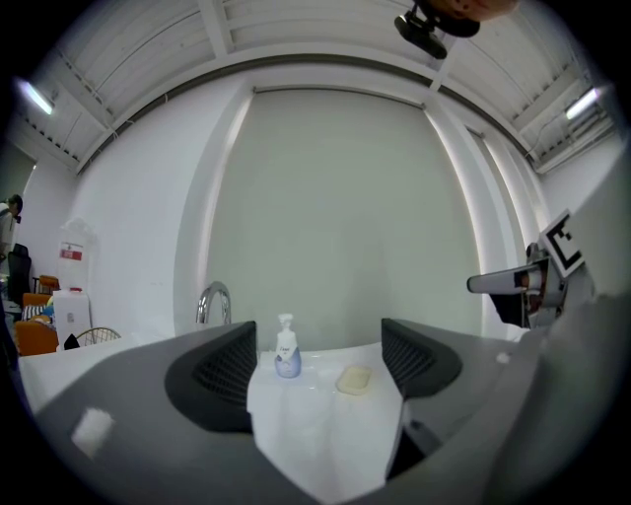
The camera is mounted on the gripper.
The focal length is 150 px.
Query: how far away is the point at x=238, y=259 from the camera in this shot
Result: 56 cm
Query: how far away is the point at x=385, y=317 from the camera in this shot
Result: 54 cm
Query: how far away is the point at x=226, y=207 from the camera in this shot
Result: 61 cm
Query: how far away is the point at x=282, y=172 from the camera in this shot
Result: 66 cm
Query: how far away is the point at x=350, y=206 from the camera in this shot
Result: 63 cm
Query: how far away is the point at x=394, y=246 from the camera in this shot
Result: 61 cm
